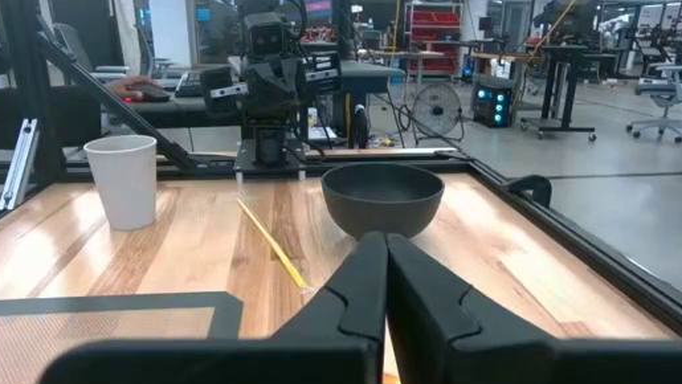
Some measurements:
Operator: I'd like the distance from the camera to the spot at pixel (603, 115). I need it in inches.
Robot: 229.8
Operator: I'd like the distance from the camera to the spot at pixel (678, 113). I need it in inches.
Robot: 222.0
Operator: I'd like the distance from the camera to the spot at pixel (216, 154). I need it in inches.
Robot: 32.5
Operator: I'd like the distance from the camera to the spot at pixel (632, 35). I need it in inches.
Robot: 204.1
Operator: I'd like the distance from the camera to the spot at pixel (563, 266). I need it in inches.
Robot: 19.0
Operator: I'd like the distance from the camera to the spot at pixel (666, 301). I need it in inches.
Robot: 15.6
